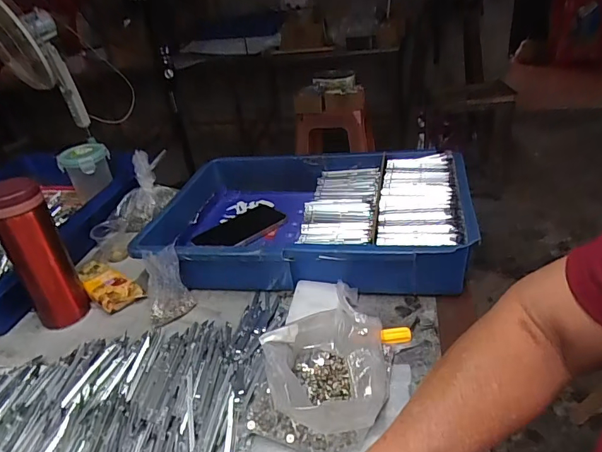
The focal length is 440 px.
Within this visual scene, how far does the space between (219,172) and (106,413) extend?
0.454m

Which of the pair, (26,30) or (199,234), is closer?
(199,234)

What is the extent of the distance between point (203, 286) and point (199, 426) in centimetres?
21.3

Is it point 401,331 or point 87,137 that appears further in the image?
point 87,137

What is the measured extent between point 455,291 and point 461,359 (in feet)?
0.657

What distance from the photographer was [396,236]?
52.1 cm

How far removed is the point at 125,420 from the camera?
0.384 metres

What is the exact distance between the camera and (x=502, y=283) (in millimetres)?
1385

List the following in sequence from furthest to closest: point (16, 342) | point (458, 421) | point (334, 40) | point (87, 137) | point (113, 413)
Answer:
1. point (87, 137)
2. point (334, 40)
3. point (16, 342)
4. point (113, 413)
5. point (458, 421)

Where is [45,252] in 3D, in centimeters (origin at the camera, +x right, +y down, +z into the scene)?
(-29.6, 3.1, 51.7)

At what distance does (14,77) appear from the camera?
1.595 meters

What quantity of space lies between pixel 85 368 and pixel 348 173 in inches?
17.44

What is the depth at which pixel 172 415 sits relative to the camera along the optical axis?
397mm

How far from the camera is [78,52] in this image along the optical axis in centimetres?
174.7

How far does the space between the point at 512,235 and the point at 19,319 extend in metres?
1.453

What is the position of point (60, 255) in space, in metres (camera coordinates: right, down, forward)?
(-0.288, 0.035, 0.533)

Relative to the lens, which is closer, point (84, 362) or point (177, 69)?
point (84, 362)

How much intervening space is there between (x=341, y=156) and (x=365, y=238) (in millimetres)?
195

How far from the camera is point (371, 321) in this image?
43.0 cm

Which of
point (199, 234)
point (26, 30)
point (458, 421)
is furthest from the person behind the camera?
point (26, 30)

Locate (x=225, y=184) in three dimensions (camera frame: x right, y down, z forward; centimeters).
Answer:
(-13.1, -7.3, 77.1)

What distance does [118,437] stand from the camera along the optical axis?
36.9 centimetres

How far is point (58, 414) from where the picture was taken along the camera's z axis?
15.60 inches
